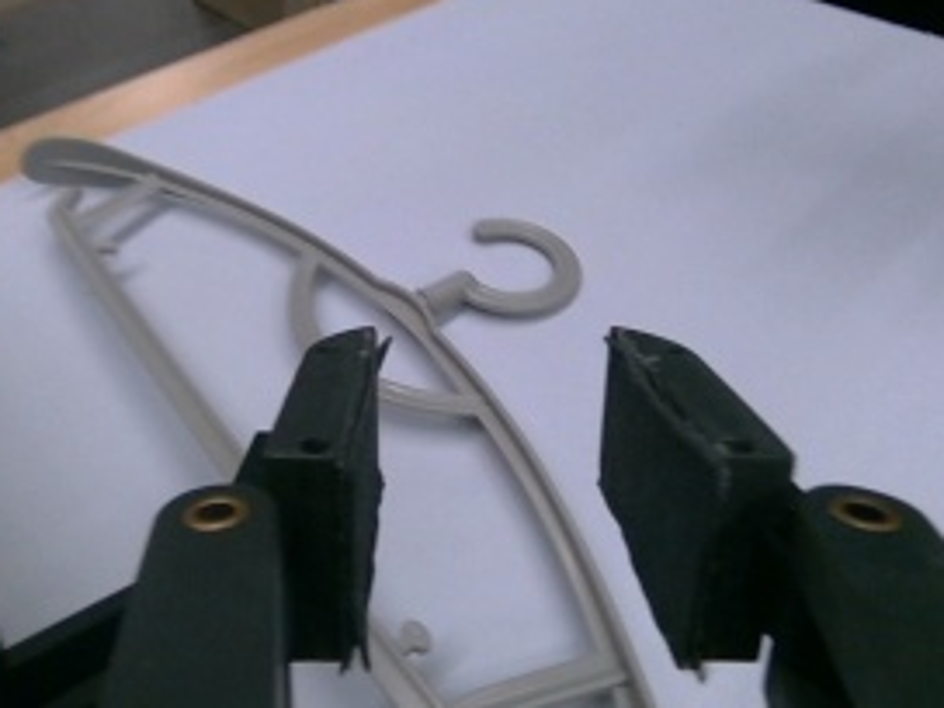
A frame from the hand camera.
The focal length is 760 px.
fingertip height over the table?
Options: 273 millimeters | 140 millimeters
140 millimeters
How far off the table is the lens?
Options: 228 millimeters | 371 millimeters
228 millimeters
